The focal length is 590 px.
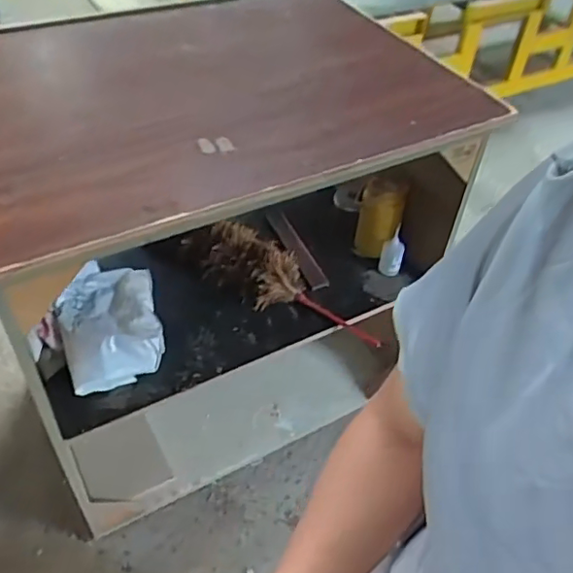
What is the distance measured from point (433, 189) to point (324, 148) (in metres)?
0.300

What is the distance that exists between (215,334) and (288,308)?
173 millimetres

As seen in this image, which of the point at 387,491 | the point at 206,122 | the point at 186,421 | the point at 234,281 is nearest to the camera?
the point at 387,491

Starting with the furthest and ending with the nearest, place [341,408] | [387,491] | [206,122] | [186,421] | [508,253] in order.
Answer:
[341,408] > [186,421] > [206,122] > [387,491] > [508,253]

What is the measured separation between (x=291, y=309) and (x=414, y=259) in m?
0.318

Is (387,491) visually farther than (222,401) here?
No

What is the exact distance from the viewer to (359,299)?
1.340m

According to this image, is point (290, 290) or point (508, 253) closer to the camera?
point (508, 253)

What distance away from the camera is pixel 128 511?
1372 millimetres

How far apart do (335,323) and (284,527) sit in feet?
1.710

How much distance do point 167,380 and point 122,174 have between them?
43.3cm

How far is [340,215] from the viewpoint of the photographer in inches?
57.63

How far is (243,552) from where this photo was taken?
4.461 ft

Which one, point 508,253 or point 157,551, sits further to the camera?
point 157,551

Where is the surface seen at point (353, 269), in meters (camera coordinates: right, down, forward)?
(0.155, -0.040, 1.377)

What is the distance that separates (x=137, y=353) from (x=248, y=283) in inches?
11.37

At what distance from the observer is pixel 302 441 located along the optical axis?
1.570 metres

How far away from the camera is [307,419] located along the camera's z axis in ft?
5.339

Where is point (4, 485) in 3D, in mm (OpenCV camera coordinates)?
(-716, 504, 1500)

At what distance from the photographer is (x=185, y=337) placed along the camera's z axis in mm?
1221

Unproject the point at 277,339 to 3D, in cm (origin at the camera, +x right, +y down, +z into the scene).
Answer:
(-1.9, 11.2, 124.6)

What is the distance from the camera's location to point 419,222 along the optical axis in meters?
1.293

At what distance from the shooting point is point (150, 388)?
3.758ft
